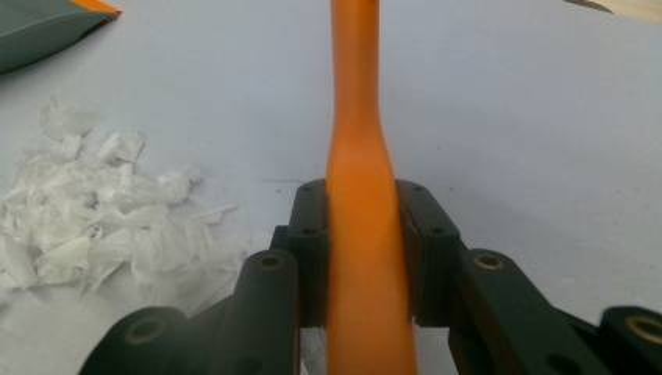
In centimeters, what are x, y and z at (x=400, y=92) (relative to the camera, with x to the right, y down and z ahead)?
(4.3, -5.8, 20.9)

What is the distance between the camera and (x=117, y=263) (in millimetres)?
166

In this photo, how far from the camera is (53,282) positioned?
0.164 meters

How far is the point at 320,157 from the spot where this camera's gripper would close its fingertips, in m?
0.082

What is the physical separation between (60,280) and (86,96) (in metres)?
0.127

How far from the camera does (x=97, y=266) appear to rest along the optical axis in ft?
0.545

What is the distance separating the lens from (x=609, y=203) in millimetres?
168

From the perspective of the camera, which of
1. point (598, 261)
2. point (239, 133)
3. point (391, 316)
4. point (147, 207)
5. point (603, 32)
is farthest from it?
point (603, 32)

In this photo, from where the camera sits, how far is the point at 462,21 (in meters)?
0.238

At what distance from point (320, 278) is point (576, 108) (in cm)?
20.0

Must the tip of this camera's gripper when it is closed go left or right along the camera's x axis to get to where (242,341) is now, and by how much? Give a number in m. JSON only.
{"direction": "left", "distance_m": 0.022}

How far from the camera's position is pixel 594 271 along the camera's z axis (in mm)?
153

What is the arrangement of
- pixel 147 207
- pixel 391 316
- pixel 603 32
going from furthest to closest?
pixel 603 32 > pixel 147 207 > pixel 391 316

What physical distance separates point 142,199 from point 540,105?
0.233 m

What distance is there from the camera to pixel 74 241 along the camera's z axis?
0.172 metres

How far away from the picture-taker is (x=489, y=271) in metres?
0.065

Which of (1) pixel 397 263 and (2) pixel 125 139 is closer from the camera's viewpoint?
(1) pixel 397 263

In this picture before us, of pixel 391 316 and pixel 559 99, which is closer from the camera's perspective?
pixel 391 316

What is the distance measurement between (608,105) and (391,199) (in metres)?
0.186

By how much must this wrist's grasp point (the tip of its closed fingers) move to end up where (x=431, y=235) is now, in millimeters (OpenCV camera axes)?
(13, 4, -38)

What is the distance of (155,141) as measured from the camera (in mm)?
203

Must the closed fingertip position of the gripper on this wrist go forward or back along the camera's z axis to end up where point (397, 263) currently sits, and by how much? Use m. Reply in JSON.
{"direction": "back", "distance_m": 0.030}

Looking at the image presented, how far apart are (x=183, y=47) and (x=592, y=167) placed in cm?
26.8

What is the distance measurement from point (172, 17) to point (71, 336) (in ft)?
0.742

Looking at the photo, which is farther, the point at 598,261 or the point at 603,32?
the point at 603,32

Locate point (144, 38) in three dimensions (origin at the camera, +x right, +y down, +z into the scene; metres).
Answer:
(-0.138, -0.110, 0.251)

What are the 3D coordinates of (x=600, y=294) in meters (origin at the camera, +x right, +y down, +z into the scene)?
(0.119, 0.047, 0.148)
